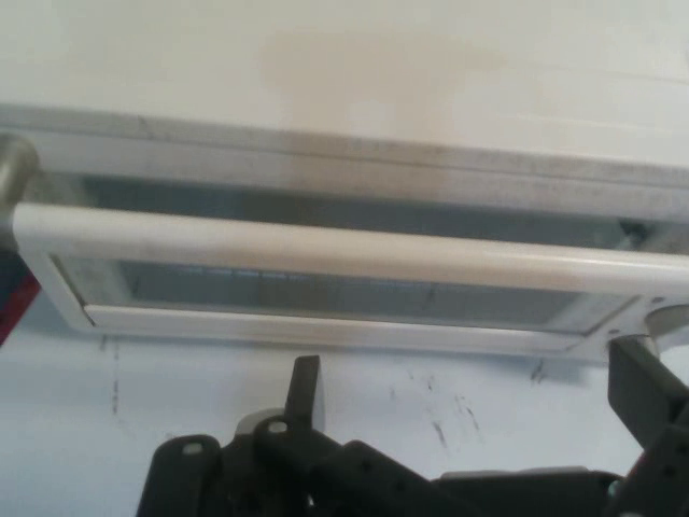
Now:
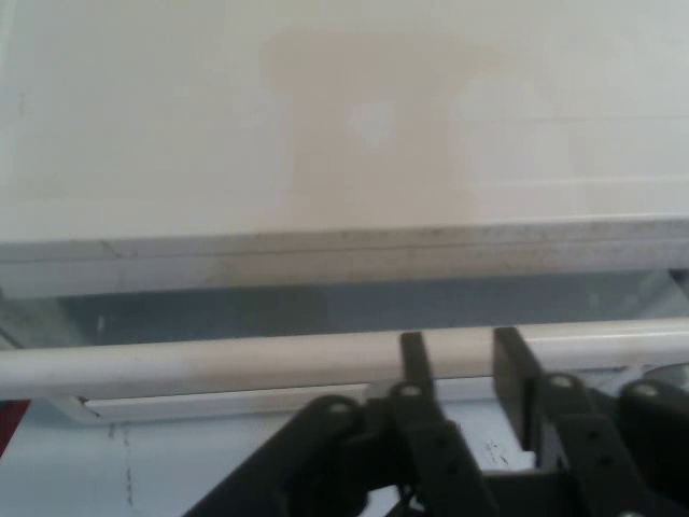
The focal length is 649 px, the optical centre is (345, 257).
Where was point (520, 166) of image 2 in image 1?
[520, 104]
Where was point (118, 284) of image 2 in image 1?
[146, 168]
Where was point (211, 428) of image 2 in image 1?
[198, 352]
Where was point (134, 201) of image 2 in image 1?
[171, 89]
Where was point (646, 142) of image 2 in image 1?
[633, 98]
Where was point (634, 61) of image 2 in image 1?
[631, 30]
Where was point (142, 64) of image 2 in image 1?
out of view
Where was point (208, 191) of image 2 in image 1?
[238, 89]
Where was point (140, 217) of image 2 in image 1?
[175, 102]
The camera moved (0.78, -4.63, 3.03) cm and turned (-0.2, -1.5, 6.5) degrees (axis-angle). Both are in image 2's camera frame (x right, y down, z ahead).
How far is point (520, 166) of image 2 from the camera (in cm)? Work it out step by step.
Same point in image 1: (520, 104)
Lens distortion: small
Corrected for the turn = (520, 104) rotated by (0.2, 1.5, -6.5) degrees = (520, 81)
Shift in y = 81 - 166 = -85 px
Pixels from centre = 81 - 257 = -176 px
Depth = (focal length * move down - pixels from centre * move ahead) / shift = (649 * (-4.63) - (-176) * 3.03) / (-85) = (-3004.87 - (-533.28)) / (-85) = -2471.59 / (-85) = 29.1 cm
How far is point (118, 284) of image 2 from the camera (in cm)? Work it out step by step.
Same point in image 1: (146, 168)
Lens distortion: small
Corrected for the turn = (146, 168) rotated by (0.2, 1.5, -6.5) degrees = (156, 188)
Shift in y = 188 - 284 = -96 px
Pixels from centre = 188 - 257 = -69 px
Depth = (focal length * move down - pixels from centre * move ahead) / shift = (649 * (-4.63) - (-69) * 3.03) / (-96) = (-3004.87 - (-209.07)) / (-96) = -2795.8 / (-96) = 29.1 cm
